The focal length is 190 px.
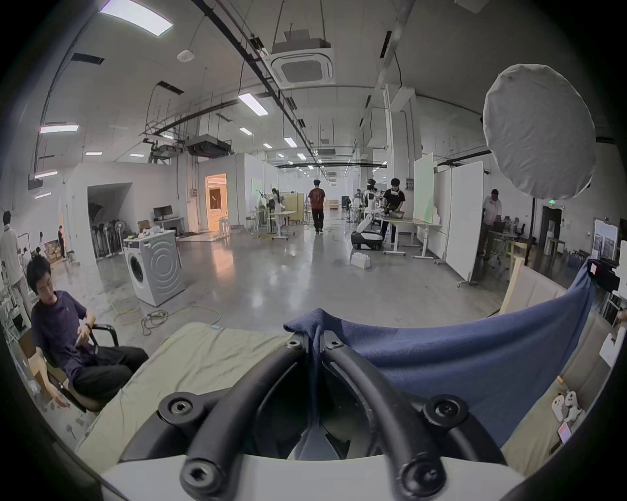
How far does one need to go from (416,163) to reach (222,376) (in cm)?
481.1

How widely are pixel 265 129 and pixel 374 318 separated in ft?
23.88

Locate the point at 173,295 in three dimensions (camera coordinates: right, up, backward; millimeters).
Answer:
(-1848, -588, -1959)

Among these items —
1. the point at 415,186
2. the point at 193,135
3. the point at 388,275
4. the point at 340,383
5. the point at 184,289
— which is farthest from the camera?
the point at 193,135

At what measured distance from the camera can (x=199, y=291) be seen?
86.99 inches

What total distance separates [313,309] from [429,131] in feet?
23.00

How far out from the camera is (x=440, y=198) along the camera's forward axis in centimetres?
306.2

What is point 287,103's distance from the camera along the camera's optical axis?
478.1cm

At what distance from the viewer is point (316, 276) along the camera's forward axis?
275.9cm

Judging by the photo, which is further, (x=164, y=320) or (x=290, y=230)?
(x=290, y=230)

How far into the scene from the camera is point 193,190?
595.2cm

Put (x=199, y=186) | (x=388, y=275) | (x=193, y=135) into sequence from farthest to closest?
(x=199, y=186)
(x=193, y=135)
(x=388, y=275)

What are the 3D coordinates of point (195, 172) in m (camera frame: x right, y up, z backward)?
(-4.642, 3.079, -5.911)

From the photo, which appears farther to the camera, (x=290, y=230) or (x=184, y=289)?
(x=290, y=230)

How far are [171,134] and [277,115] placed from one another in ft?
12.82

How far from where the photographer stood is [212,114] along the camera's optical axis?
4.72m

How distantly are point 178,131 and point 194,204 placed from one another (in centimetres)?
291.6

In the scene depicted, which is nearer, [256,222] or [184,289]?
[184,289]

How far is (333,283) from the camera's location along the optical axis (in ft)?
8.27

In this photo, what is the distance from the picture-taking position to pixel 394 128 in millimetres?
4516

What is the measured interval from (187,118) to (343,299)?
5828mm

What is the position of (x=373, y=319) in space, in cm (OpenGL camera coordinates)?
(58.8, -67.4, -168.7)

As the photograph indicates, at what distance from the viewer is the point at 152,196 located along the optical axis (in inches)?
187.66
